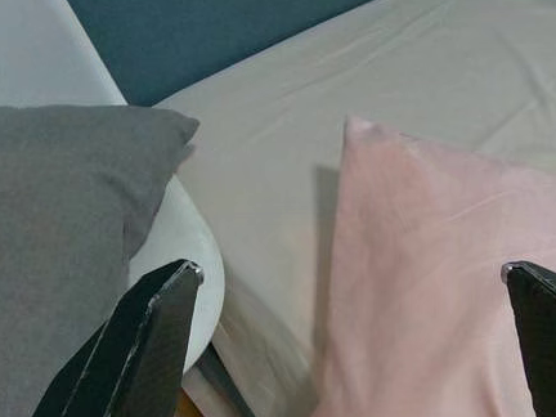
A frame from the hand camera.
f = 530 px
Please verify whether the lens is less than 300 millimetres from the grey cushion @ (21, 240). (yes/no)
No.
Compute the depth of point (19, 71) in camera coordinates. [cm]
66.3 centimetres.
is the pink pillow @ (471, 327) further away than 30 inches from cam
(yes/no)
No.
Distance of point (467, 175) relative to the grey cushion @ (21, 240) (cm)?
38.3 centimetres.
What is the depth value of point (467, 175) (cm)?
47.6 centimetres.
